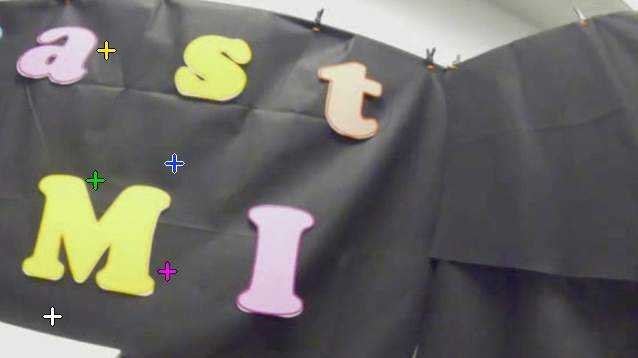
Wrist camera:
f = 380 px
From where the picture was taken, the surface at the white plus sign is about 68.6cm away.
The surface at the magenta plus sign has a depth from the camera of 82.3cm.
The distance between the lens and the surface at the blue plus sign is 90.0cm.
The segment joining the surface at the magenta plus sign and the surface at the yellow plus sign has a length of 74.4cm.
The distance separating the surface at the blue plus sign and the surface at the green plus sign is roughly 20.9cm.
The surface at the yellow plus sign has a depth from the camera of 90.1cm.
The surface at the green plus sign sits 82.2cm from the camera.
